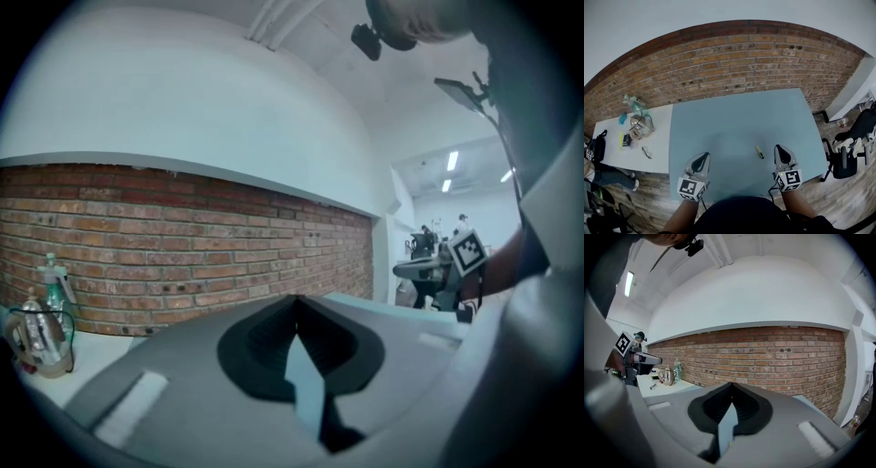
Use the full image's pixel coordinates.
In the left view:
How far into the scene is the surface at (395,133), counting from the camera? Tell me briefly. About 1.353 m from the camera.
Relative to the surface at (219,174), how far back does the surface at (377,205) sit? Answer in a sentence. I'd say 0.939 m.
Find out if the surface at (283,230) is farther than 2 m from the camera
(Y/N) N
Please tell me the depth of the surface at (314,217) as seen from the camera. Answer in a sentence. It's about 0.920 m away.
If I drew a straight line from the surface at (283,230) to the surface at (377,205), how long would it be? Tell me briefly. Just about 1.251 m.
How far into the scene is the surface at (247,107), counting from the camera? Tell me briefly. 0.506 m or so.
